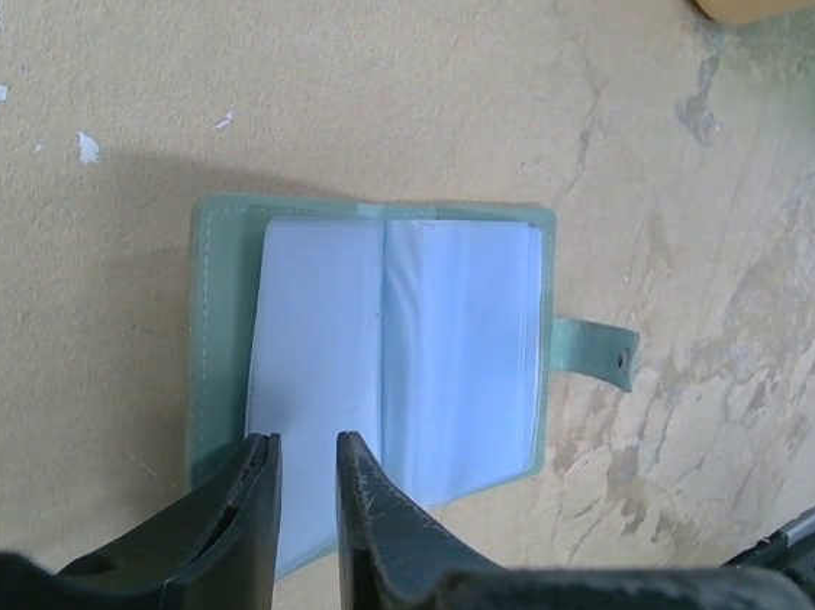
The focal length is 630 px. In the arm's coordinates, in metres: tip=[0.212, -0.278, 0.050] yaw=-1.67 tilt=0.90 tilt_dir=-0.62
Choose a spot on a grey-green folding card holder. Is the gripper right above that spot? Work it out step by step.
Grey-green folding card holder: pixel (398, 335)
Where the gripper would land: (240, 417)
Error right in the image ≈ 0.045 m
Error up in the image ≈ 0.024 m
Image right, in the arm's axes = (cos(yaw), sin(yaw)) = (cos(-1.67), sin(-1.67)) = (-0.099, -0.995)
Image up, in the arm's axes = (-sin(yaw), cos(yaw)) = (0.995, -0.099)
Move = error right · image right + error up · image up = 0.045 · (-0.099, -0.995) + 0.024 · (0.995, -0.099) = (0.019, -0.047) m
Goal = tip + move = (0.212, -0.278) + (0.019, -0.047) = (0.231, -0.325) m
Distance to move = √(0.019² + (-0.047)²) = 0.051 m
Lined up (within 0.02 m)? 0.051 ≥ 0.02, so no
